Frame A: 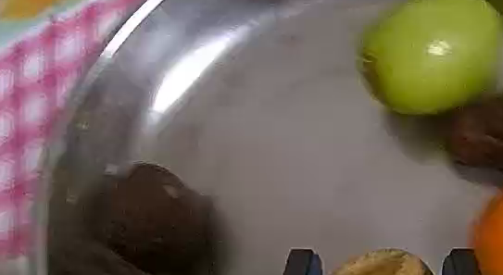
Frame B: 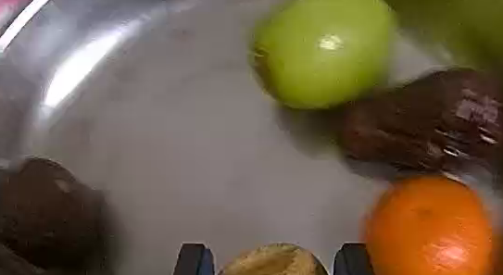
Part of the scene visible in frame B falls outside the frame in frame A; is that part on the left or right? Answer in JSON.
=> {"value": "right"}
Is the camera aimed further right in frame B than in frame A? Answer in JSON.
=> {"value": "yes"}
